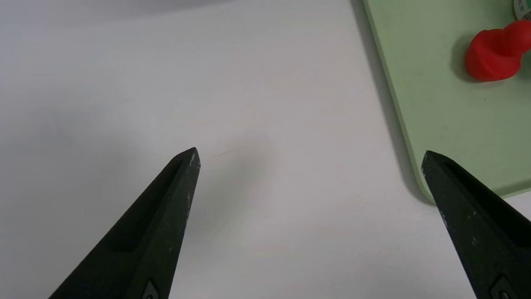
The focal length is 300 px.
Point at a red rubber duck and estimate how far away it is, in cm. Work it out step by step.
Position in the image: (499, 45)
Opposite edges: (496, 29), (510, 76)
Size in the image = √((510 − 496)² + (76 − 29)²) = 49 px
Physical size ≈ 4.1 cm
Distance = focal length × physical size / size in the image = 300 × 4.1 / 49 = 25.1 cm
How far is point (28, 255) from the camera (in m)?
0.223
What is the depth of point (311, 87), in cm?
25.6
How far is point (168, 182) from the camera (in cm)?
9.6
